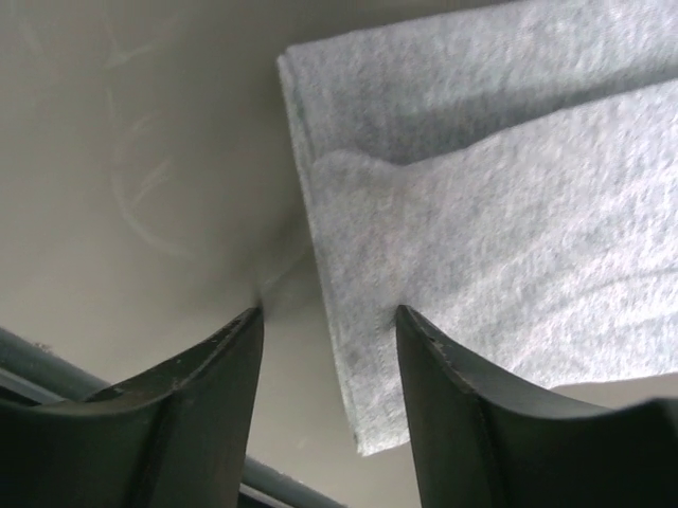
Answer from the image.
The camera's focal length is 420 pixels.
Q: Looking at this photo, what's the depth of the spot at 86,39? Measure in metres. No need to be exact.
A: 0.10 metres
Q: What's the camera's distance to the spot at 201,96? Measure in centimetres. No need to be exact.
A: 11 centimetres
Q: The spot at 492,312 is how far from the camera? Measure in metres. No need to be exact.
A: 0.16 metres
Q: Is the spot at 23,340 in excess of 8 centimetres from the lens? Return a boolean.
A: true
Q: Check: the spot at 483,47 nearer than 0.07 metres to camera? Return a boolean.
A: false
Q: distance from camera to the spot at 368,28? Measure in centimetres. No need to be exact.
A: 11 centimetres
